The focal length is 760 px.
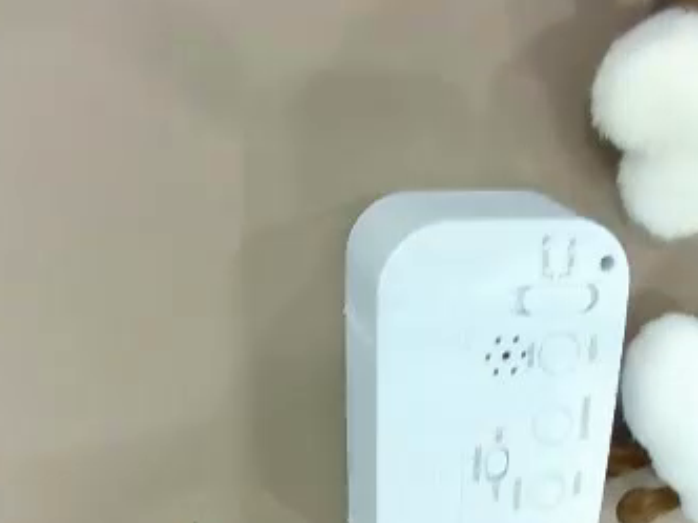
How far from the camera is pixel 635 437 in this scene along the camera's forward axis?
9.67 inches

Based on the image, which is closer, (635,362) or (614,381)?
(614,381)

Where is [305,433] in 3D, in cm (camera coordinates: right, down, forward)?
(-1.4, 5.4, 23.6)

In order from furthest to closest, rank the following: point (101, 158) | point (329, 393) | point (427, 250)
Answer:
1. point (329, 393)
2. point (101, 158)
3. point (427, 250)

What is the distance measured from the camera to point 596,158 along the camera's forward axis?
23.2 cm

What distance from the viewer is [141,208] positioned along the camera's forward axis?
0.702ft

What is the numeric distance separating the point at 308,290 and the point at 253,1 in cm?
8.6

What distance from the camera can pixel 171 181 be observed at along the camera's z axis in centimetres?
21.4

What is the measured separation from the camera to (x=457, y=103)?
22.2cm

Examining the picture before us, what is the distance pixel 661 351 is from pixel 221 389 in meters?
0.136

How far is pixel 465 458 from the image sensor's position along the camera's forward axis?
0.195m

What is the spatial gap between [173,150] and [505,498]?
0.135 meters

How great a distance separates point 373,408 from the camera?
0.193 metres

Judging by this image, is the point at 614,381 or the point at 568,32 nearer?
the point at 614,381

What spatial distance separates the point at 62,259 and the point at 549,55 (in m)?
0.156

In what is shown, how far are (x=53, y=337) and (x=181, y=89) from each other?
81 millimetres

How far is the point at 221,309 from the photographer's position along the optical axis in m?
0.224

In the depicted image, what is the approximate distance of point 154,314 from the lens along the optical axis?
8.69 inches

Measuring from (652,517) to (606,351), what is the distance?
90 mm

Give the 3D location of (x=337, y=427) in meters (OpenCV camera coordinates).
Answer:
(-0.004, 0.052, 0.238)

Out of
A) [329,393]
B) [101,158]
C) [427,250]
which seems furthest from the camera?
[329,393]

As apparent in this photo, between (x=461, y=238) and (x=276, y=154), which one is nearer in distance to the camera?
(x=461, y=238)

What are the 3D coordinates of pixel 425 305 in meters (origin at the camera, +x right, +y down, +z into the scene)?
(0.018, 0.011, 0.184)
